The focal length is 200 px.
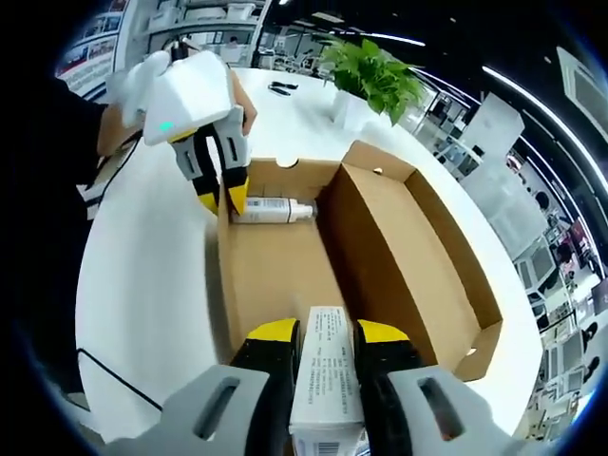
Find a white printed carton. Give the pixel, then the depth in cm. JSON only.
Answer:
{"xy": [326, 380], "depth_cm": 7.0}

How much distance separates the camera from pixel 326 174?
27.7cm

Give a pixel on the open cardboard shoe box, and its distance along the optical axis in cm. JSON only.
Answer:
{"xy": [409, 266], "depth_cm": 19.7}

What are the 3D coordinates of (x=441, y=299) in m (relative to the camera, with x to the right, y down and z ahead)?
(0.140, 0.076, 0.189)

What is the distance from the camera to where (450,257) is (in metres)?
0.273

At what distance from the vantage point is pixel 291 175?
0.257 metres

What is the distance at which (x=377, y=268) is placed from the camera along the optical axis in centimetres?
21.6

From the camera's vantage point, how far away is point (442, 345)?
14.7 centimetres

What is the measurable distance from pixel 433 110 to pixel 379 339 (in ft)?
21.498

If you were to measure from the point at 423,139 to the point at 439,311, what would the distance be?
4.965 meters

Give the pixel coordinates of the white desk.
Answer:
(143,285)

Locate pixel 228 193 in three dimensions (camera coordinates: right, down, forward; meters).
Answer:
(-0.104, -0.046, 0.213)

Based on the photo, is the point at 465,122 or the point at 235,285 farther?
the point at 465,122

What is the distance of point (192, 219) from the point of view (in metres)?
0.245

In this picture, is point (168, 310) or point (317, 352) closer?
point (317, 352)

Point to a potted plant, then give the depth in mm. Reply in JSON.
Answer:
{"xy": [375, 71], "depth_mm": 447}

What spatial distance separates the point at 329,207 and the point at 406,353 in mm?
250

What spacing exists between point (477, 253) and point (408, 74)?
57.5cm

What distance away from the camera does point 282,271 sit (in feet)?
0.804

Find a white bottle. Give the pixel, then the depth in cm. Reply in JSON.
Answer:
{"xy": [271, 209], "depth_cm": 26.5}

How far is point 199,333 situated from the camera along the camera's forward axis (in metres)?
0.166

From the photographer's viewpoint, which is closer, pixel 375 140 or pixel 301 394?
pixel 301 394
